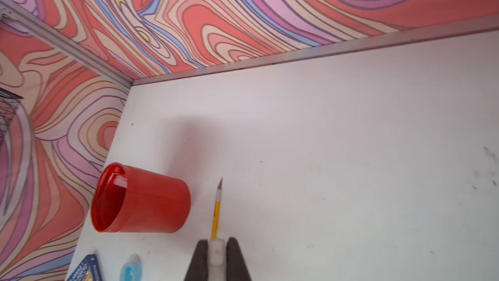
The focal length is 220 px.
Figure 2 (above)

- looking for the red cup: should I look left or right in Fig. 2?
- left
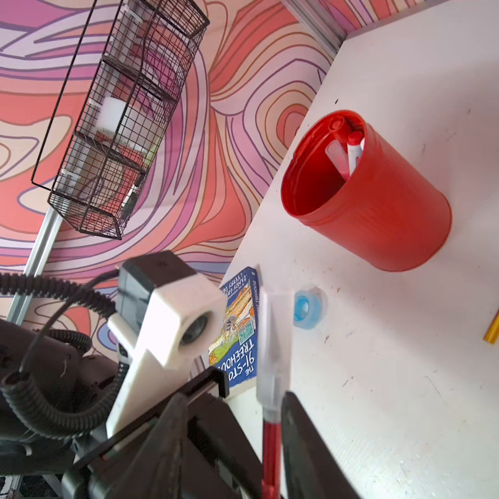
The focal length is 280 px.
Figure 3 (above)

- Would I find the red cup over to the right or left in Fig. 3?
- right
